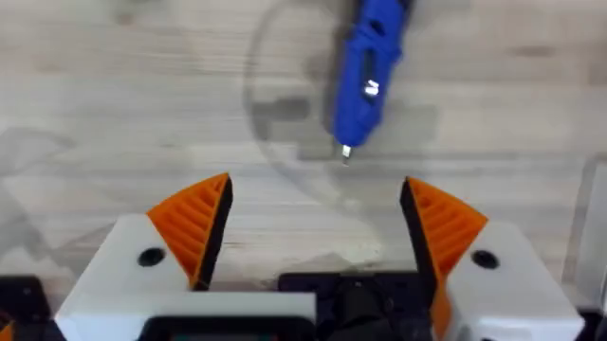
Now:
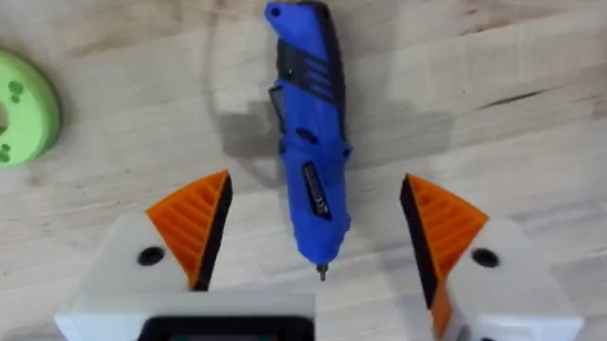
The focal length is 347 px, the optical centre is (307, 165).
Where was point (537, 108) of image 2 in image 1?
[546, 61]
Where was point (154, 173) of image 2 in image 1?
[224, 39]
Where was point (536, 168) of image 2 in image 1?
[533, 113]
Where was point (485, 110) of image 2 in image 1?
[506, 52]
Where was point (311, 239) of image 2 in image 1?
[350, 118]
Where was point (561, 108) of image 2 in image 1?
[564, 65]
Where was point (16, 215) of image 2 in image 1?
[91, 48]
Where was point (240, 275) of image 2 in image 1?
[270, 154]
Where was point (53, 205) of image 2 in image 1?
[127, 46]
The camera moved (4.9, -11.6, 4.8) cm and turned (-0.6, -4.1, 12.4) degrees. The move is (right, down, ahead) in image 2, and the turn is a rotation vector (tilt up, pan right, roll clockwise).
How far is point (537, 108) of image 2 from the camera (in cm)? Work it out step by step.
Same point in image 1: (546, 61)
Lens distortion: small
Without the rotation = (546, 61) rotated by (0.6, 4.1, -12.4) degrees = (555, -3)
Shift in y = -3 - 108 = -111 px
Pixels from centre = -3 - 165 = -168 px
Depth = (focal length · move down - pixels from centre · move ahead) / shift = (347 · (-11.6) - (-168) · 4.8) / (-111) = (-4025.2 - (-806.4)) / (-111) = -3218.8 / (-111) = 29.0 cm
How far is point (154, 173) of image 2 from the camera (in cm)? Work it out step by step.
Same point in image 1: (224, 39)
Lens distortion: small
Without the rotation = (224, 39) rotated by (0.6, 4.1, -12.4) degrees = (224, 55)
Shift in y = 55 - 173 = -118 px
Pixels from centre = 55 - 165 = -110 px
Depth = (focal length · move down - pixels from centre · move ahead) / shift = (347 · (-11.6) - (-110) · 4.8) / (-118) = (-4025.2 - (-528)) / (-118) = -3497.2 / (-118) = 29.6 cm
